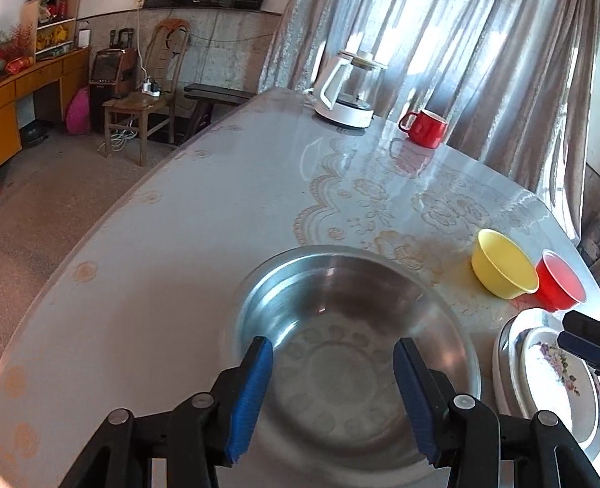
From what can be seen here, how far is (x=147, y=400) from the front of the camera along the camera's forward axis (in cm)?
15.9

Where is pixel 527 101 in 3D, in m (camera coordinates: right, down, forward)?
(1.340, -0.914, 1.240)

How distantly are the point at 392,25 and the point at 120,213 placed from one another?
1783 millimetres

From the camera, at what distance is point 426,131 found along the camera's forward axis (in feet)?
2.185

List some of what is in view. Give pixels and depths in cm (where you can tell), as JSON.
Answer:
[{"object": "large steel bowl", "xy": [348, 363], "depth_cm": 21.5}, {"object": "red mug", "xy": [423, 126], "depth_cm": 66.4}, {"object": "white kettle", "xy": [343, 92], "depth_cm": 59.6}, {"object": "red bowl", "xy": [558, 285], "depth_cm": 29.9}, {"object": "table", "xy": [140, 314], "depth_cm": 20.5}, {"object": "yellow bowl", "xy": [503, 266]}]

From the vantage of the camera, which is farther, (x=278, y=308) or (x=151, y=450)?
(x=278, y=308)

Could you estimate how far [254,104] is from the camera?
24.34 inches

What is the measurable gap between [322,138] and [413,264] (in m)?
0.324

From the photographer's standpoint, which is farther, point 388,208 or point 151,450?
point 388,208

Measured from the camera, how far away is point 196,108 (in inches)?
70.20

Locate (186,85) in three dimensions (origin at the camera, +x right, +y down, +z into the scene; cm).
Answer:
(-86.0, -117.2, 185.3)

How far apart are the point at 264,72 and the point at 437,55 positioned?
1.089 meters

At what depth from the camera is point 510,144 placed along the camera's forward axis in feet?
4.653

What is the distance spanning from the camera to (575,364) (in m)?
0.214

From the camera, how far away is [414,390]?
0.079 meters

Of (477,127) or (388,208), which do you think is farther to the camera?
(477,127)

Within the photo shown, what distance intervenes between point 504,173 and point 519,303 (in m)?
1.608

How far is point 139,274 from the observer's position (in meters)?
0.232
